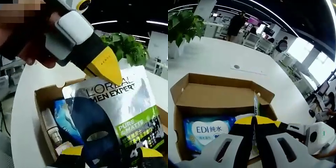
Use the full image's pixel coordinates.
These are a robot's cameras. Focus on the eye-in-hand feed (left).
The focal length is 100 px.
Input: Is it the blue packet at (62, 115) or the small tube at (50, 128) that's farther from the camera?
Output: The blue packet is further away.
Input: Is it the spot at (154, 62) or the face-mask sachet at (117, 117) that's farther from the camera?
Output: The spot at (154, 62) is further away.
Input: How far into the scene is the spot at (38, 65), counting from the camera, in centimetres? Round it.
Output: The depth is 87 centimetres.
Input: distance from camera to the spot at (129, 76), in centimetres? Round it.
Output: 11 centimetres, roughly.
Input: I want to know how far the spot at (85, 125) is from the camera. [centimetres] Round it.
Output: Looks like 10 centimetres.
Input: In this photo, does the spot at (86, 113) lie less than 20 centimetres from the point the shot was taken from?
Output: yep
